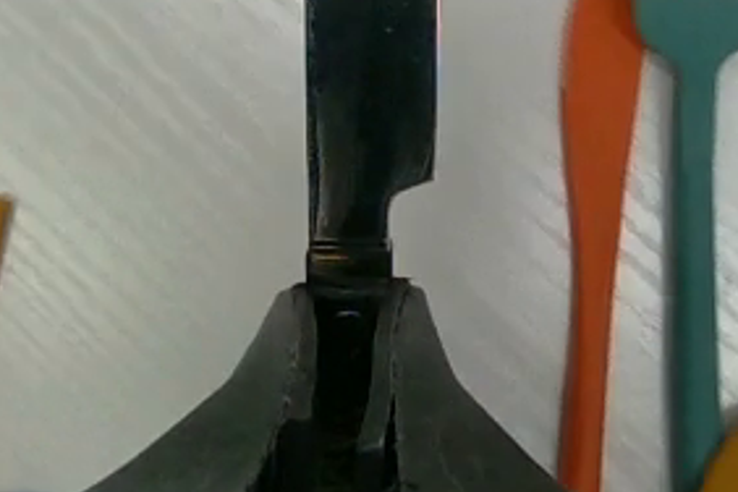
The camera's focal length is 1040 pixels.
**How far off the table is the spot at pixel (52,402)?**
Roughly 0.0 cm

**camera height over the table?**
Roughly 18.4 cm

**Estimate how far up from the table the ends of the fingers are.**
Roughly 3.7 cm

